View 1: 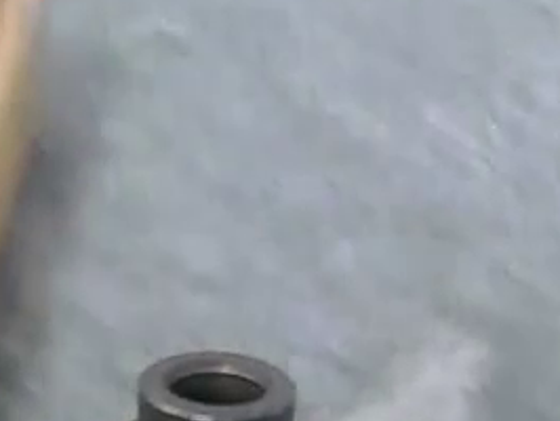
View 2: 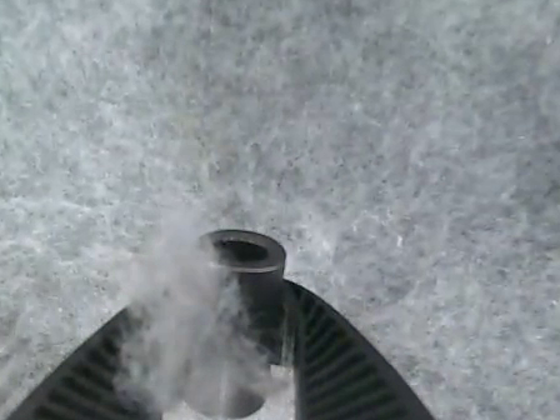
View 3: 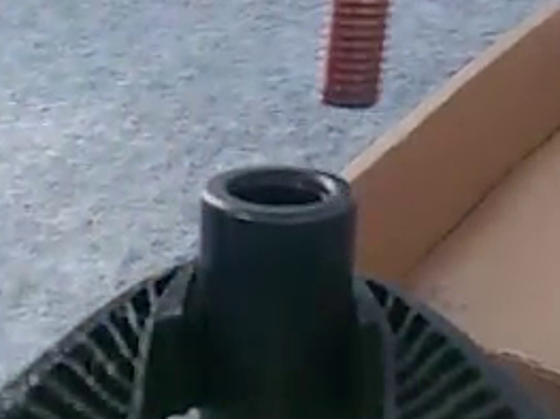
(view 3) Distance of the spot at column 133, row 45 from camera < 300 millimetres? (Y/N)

N

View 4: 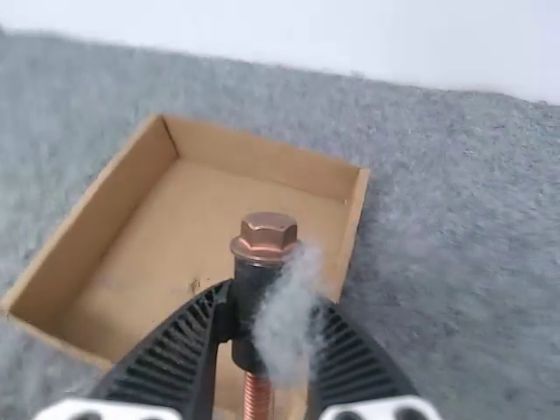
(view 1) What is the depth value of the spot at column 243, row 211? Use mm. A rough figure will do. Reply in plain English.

Depth: 336 millimetres.

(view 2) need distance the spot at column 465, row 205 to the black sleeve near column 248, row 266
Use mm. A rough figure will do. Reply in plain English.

Roughly 63 millimetres in a straight line.

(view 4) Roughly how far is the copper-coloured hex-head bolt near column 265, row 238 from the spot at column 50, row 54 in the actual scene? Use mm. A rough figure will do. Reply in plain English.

Around 358 millimetres.

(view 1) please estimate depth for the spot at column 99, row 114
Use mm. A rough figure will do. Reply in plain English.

The camera is 344 millimetres from the spot at column 99, row 114.

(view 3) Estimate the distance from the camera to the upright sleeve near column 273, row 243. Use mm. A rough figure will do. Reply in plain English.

Around 112 millimetres.

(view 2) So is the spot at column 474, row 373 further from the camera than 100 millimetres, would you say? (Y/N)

Y

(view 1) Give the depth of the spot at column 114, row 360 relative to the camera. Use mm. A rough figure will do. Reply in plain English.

It's 291 millimetres away.

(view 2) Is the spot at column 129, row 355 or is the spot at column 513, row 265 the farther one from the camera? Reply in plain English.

The spot at column 513, row 265 is further.

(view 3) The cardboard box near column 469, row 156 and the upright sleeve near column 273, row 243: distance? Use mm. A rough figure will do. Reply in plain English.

It's about 181 millimetres.

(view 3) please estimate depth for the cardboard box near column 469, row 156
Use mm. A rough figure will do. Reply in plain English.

Estimated at 283 millimetres.

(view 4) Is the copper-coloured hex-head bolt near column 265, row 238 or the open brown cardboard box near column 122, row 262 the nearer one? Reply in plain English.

The copper-coloured hex-head bolt.

